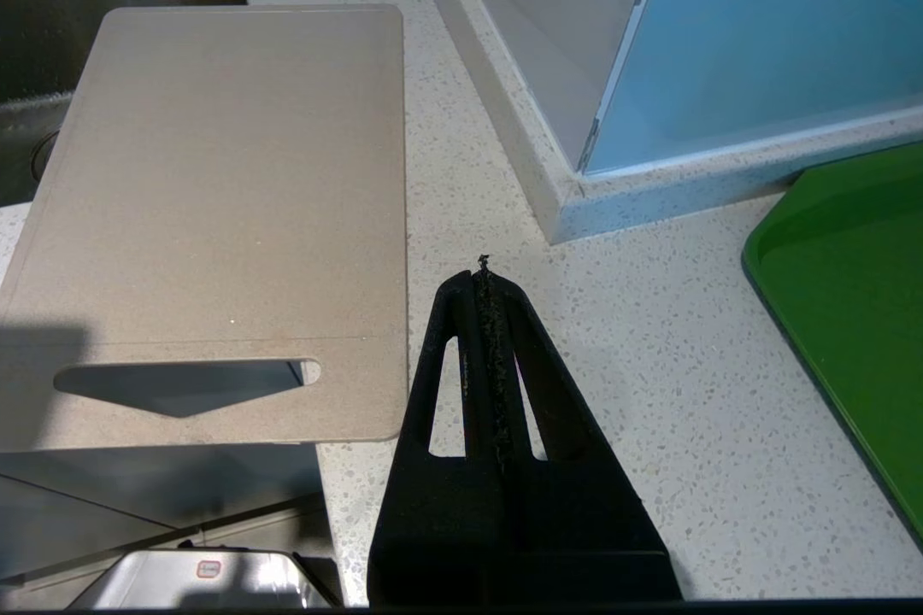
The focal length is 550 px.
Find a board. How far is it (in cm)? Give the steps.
Location: (220, 197)
Endpoints: (21, 231), (405, 225)
Apparent size = √((405 − 21)² + (231 − 225)²) = 384 px
Actual size ≈ 25.7 cm
Distance = focal length × actual size / apparent size = 550 × 25.7 / 384 = 36.8 cm
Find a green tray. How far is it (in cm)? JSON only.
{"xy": [878, 315], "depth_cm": 33.3}
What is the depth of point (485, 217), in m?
0.37
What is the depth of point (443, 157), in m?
0.40
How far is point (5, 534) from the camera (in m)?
0.77
